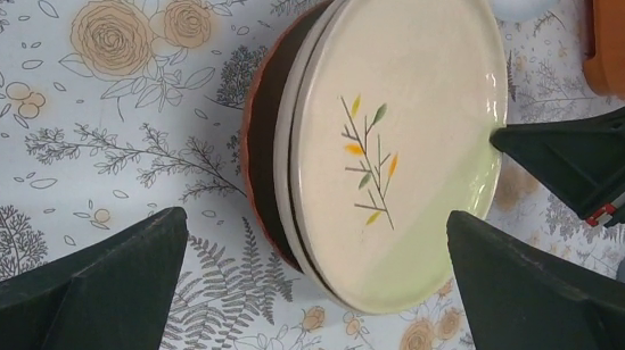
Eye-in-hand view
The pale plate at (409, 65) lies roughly 15 cm from the fingertips.
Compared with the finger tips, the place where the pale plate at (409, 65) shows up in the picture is higher.
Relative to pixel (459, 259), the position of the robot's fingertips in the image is higher.
